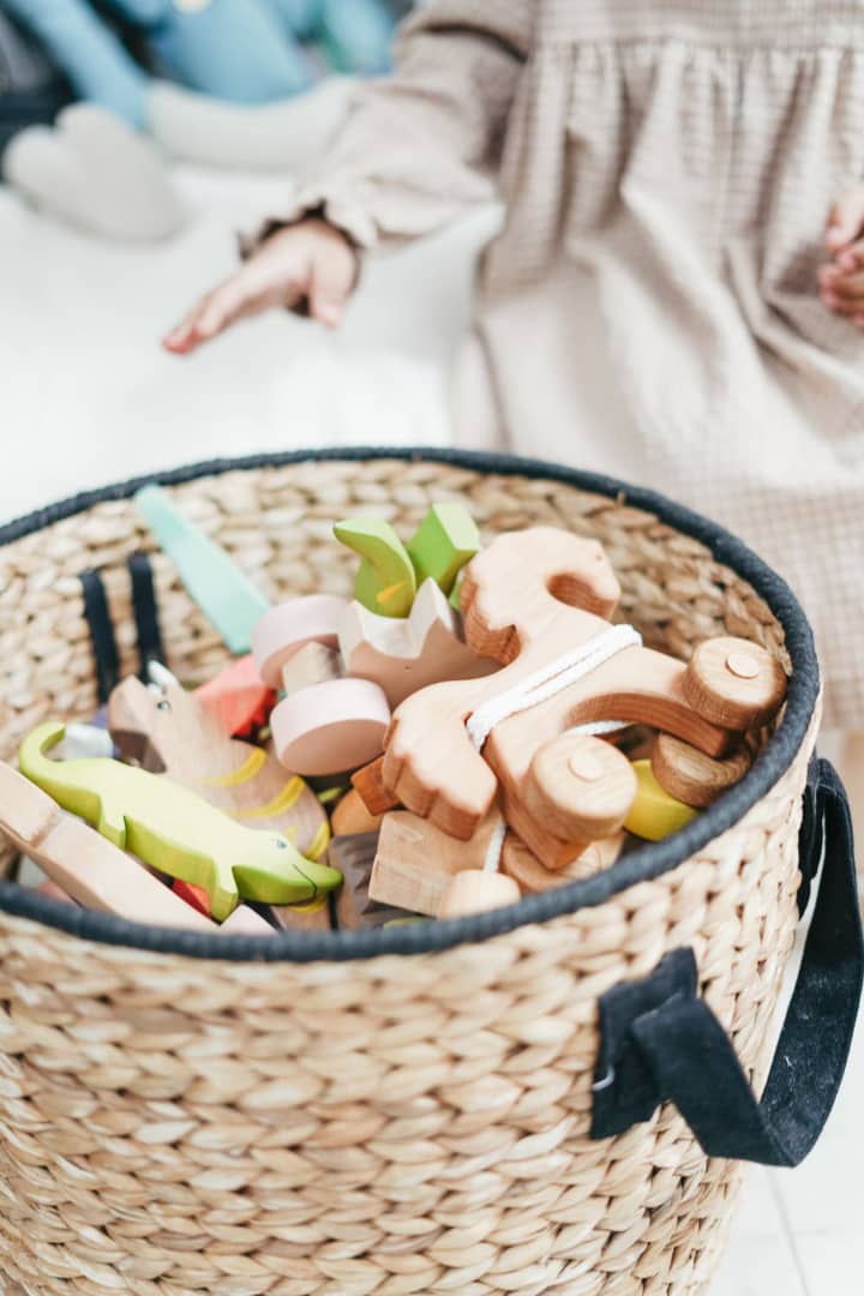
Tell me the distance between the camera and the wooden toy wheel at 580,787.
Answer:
about 70 cm
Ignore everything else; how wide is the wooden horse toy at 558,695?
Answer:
about 17 cm
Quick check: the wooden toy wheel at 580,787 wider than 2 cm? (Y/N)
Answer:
Y
